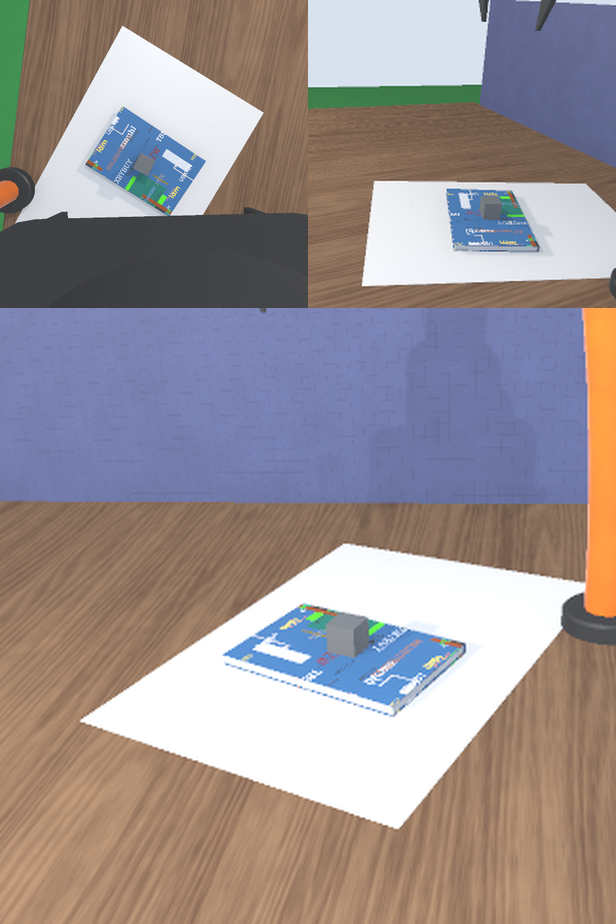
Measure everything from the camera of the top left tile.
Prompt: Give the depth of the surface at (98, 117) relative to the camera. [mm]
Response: That's 469 mm.

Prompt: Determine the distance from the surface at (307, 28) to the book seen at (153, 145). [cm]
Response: 39.2 cm

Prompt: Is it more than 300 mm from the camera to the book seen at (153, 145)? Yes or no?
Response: Yes

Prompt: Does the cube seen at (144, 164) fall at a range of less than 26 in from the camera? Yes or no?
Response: Yes

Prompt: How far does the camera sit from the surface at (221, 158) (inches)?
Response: It's roughly 19.6 in from the lens.

